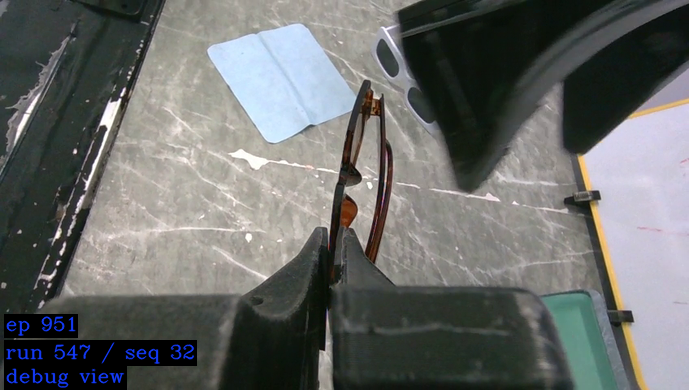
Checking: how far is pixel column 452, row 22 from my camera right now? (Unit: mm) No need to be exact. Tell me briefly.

Maybe 125 mm.

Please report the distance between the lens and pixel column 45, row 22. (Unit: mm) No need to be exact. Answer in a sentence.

Pixel column 45, row 22 sits about 345 mm away.

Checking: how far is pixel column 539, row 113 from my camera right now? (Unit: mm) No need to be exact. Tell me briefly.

Approximately 539 mm.

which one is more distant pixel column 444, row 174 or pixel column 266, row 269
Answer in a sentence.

Pixel column 444, row 174 lies farther out.

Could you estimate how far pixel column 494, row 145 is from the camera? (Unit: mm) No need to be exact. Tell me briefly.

Somewhere near 137 mm.

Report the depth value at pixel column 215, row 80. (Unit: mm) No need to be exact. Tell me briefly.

Roughly 385 mm from the viewpoint.

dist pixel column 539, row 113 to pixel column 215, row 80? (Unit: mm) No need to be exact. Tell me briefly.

Just about 465 mm.

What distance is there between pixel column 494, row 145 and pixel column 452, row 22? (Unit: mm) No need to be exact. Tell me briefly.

48 mm or so.

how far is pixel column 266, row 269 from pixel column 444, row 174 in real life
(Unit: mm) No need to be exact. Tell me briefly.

About 240 mm, straight-line.

